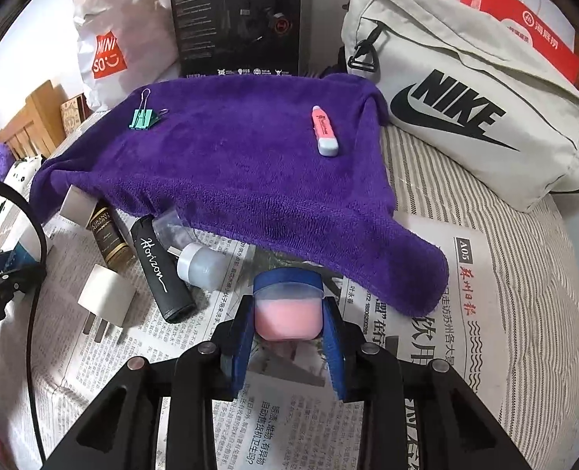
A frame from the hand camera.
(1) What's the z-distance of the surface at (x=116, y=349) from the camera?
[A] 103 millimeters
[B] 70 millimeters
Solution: A
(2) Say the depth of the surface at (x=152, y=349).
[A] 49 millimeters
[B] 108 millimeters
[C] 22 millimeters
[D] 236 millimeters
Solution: B
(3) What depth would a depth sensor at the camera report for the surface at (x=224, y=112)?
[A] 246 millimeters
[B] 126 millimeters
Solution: A
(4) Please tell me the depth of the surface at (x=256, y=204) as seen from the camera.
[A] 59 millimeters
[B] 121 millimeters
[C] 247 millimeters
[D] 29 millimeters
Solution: B
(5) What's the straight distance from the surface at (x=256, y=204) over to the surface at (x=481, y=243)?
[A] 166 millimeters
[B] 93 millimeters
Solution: A
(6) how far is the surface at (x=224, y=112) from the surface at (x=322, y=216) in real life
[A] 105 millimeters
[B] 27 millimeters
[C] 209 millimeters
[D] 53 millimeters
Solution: C
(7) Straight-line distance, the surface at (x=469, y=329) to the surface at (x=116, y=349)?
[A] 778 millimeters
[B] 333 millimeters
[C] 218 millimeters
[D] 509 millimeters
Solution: C
